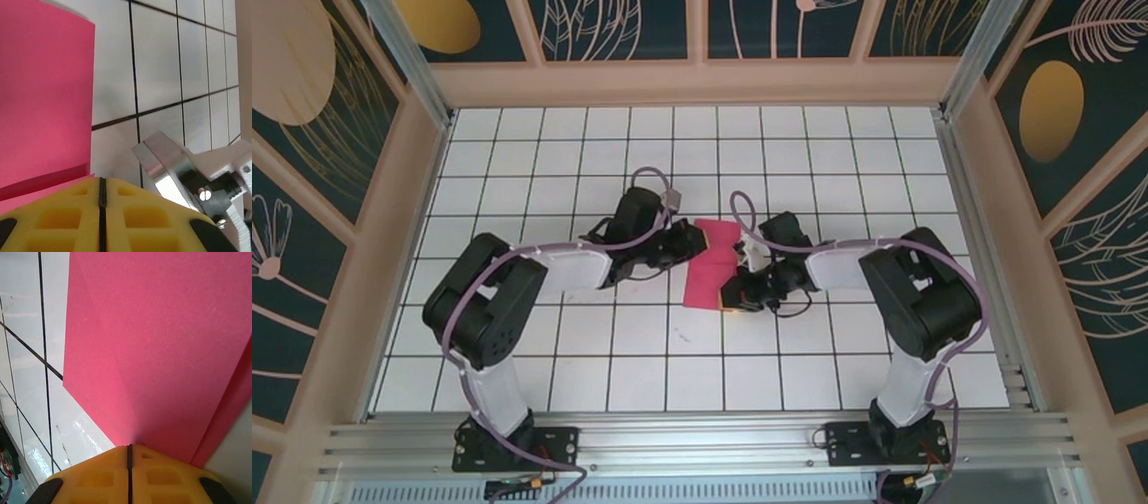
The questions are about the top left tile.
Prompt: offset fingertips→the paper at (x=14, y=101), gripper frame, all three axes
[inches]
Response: left by 1.8 inches, up by 0.3 inches, forward by 2.1 inches

